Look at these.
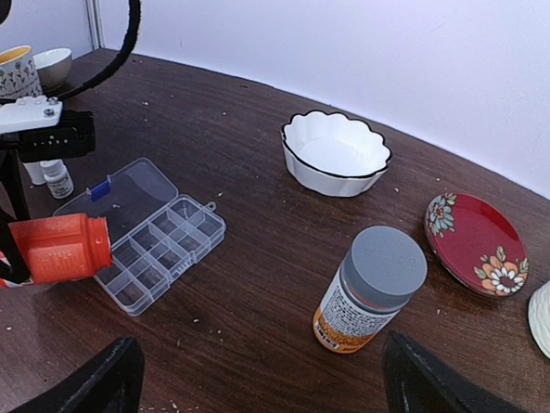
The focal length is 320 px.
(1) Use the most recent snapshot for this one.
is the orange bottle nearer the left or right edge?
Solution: Left
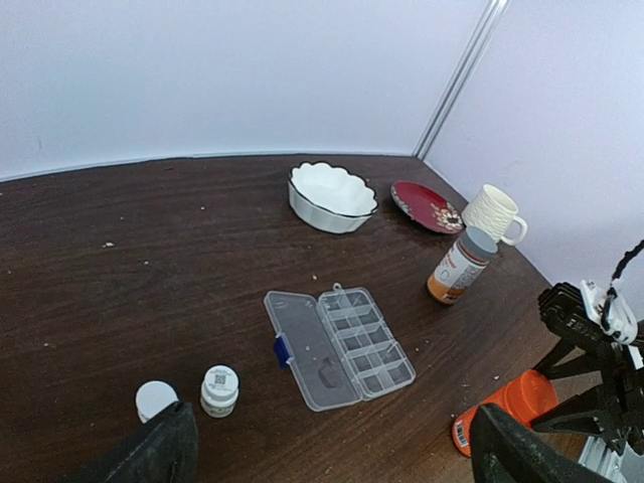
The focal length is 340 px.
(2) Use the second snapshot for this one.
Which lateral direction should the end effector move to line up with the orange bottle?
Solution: Right
